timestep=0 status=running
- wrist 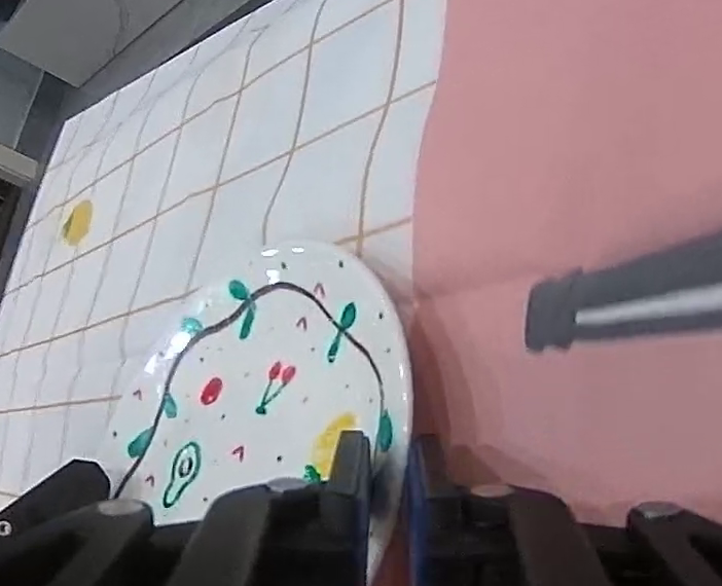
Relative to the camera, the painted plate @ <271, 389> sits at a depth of 188 mm.
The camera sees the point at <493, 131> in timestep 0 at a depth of 187 mm.
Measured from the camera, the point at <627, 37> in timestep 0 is 164 mm away.
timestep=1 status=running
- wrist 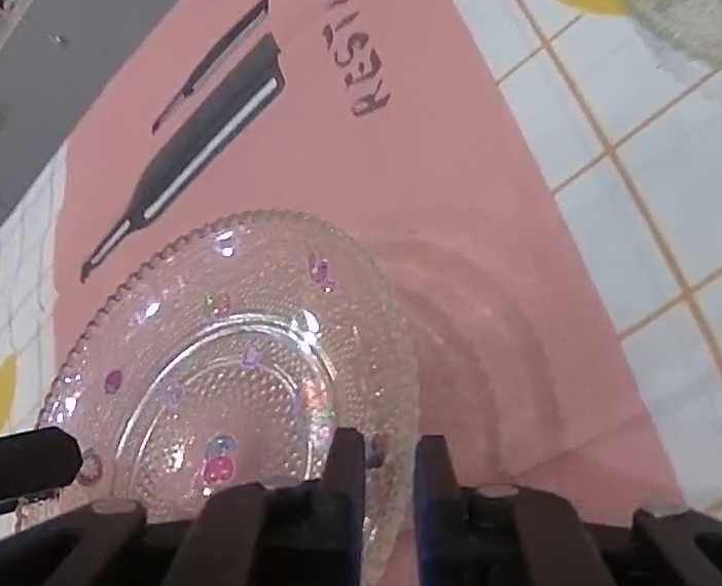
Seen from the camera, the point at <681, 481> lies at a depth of 148 mm.
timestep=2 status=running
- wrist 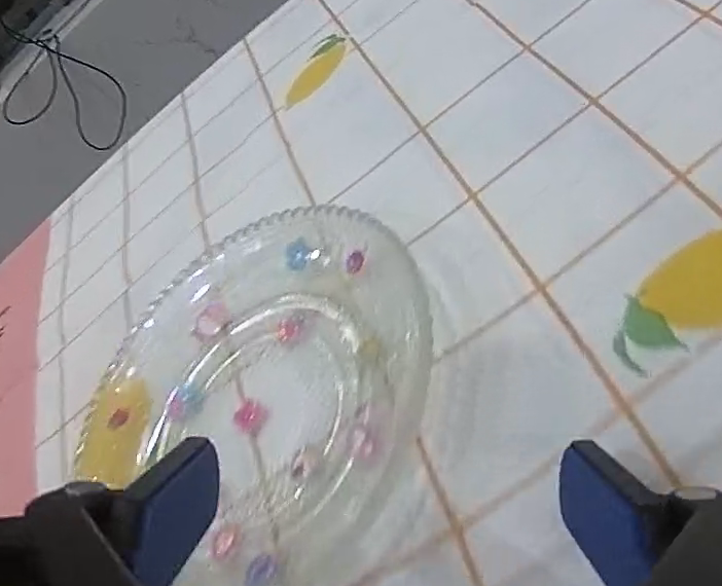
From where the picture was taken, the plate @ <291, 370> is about 237 mm away.
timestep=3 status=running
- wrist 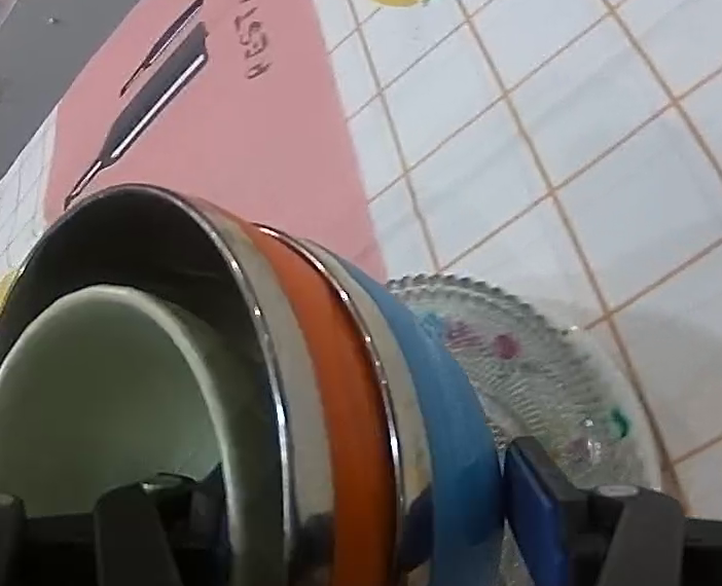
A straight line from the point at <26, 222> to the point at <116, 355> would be 493 mm long.
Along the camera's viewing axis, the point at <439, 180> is 267 mm out.
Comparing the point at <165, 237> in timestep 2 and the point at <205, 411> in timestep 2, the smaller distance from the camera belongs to the point at <205, 411> in timestep 2.
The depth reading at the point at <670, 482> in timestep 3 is 178 mm.
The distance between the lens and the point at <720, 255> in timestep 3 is 186 mm.
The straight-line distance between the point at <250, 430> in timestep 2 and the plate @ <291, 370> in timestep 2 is 22 mm.
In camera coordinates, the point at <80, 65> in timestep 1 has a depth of 1458 mm.
